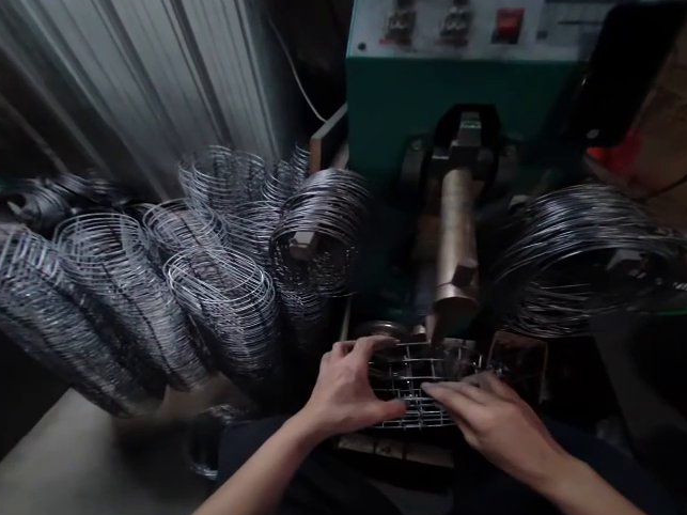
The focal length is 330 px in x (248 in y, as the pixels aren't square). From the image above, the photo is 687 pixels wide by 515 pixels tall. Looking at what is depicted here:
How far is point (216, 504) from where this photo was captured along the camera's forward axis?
24.2 centimetres

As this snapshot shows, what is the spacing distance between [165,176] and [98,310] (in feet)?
3.143

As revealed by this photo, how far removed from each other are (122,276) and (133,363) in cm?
42.0

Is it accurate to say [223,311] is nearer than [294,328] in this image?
Yes

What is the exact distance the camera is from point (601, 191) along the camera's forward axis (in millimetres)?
486

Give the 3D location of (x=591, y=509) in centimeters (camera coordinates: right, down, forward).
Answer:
(19.4, 25.8, 21.0)

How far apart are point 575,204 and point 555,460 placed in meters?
0.416

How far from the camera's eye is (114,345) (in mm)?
807

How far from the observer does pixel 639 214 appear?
1.447ft

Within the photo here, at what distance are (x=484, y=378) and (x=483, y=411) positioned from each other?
47 mm

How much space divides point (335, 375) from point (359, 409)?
0.051 metres

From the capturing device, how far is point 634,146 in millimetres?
760

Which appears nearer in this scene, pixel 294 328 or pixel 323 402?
pixel 323 402

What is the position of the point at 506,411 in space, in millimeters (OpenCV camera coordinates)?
(143, 178, 261)

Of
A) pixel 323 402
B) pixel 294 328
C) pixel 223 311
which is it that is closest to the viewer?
pixel 323 402

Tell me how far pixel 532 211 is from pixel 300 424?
485 millimetres

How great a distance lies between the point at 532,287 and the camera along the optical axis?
502 millimetres

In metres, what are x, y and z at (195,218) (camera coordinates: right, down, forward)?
(-0.322, -0.104, 0.779)

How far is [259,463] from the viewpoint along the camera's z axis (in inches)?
10.42

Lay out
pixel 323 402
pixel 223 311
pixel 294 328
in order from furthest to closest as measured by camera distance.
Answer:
1. pixel 294 328
2. pixel 223 311
3. pixel 323 402

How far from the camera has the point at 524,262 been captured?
42.6 centimetres

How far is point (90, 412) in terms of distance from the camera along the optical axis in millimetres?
921
